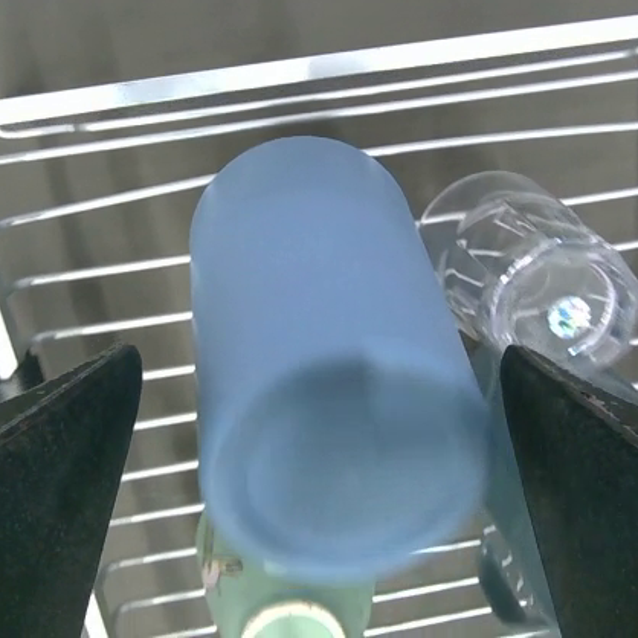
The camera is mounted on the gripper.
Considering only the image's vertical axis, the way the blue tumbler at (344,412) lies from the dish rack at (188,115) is down.
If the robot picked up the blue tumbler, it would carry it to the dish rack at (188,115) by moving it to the left in the frame.
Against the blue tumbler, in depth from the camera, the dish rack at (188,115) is farther.
